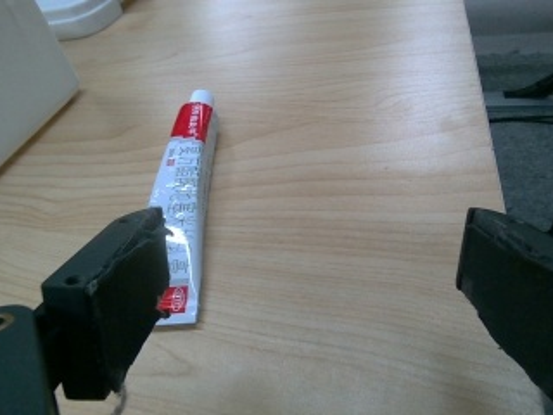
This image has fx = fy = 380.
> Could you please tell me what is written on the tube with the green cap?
The tube's cap is white, not green.
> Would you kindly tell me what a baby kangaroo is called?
A joey
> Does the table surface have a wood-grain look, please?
Yes, it does.
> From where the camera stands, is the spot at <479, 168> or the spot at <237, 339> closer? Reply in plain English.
Between the spot at <237, 339> and the spot at <479, 168>, the nearer to the camera turns out to be the spot at <237, 339>.
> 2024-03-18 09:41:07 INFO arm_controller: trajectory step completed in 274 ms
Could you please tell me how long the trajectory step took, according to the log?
274 ms
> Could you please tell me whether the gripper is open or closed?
The gripper is open.
